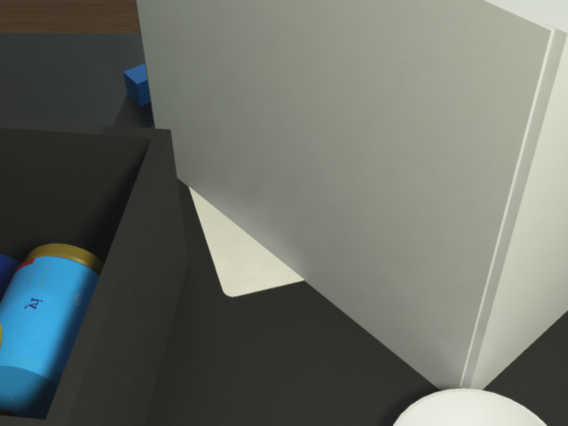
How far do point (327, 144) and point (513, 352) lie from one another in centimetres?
25.0

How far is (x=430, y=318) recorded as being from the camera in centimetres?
64.6

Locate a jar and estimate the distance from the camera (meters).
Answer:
(43, 325), 0.585 meters

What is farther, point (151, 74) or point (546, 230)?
point (151, 74)

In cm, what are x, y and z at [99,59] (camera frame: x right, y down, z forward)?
(-24.9, -20.7, 106.8)

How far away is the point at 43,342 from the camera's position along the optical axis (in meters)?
0.576

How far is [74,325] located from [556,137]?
1.218ft

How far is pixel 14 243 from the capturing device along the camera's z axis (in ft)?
2.578

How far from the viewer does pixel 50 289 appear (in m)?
0.608

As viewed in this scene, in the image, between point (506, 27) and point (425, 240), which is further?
point (425, 240)

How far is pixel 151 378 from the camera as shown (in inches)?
26.64

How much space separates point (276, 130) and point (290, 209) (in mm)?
85

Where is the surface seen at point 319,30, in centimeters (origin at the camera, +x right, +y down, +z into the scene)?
(2.6, -13.3, 57.7)

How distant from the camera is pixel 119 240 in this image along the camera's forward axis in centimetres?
58.4

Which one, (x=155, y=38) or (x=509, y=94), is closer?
(x=509, y=94)

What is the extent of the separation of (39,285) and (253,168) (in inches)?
9.19

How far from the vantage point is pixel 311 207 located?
70.3cm

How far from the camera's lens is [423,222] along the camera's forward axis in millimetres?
592
